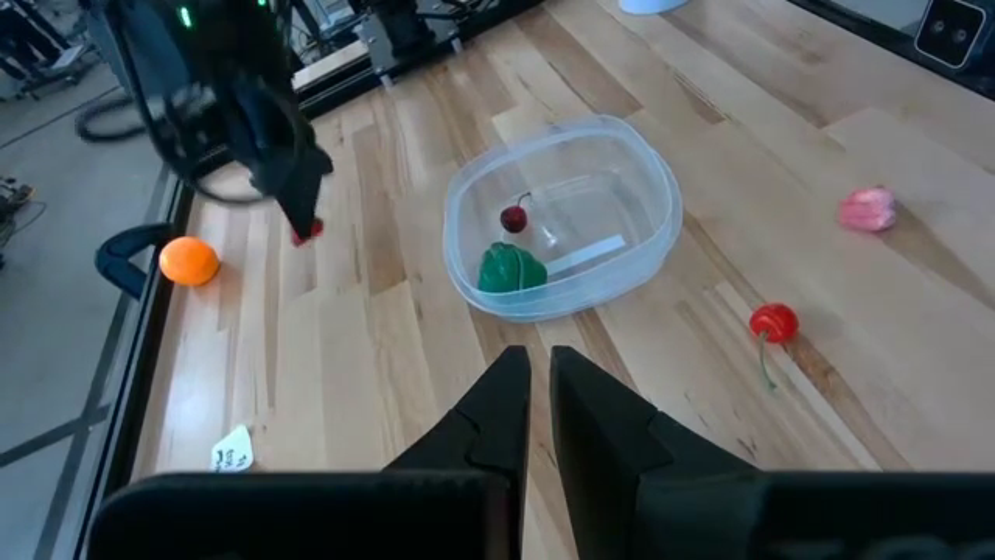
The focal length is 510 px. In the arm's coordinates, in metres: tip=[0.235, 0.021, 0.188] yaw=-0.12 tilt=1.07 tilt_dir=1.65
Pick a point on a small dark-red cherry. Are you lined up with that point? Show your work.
Small dark-red cherry: at (513, 220)
Spot straight below the gripper: (658, 558)
Offset right in the picture ≈ -0.065 m
Offset up in the picture ≈ 0.247 m
Picture right, in the arm's axes = (cos(yaw), sin(yaw)) = (cos(-0.12), sin(-0.12)) = (0.993, -0.120)
Picture up, in the arm's axes = (-sin(yaw), cos(yaw)) = (0.120, 0.993)
Move = offset right × picture right + offset up × picture up = -0.065 × (0.993, -0.120) + 0.247 × (0.120, 0.993) = (-0.035, 0.253) m
New position = tip + move = (0.235, 0.021) + (-0.035, 0.253) = (0.200, 0.274) m
Length of the move = √((-0.035)² + 0.253²) = 0.255 m
Lined up (within 0.02 m)? 0.255 ≥ 0.02, so no
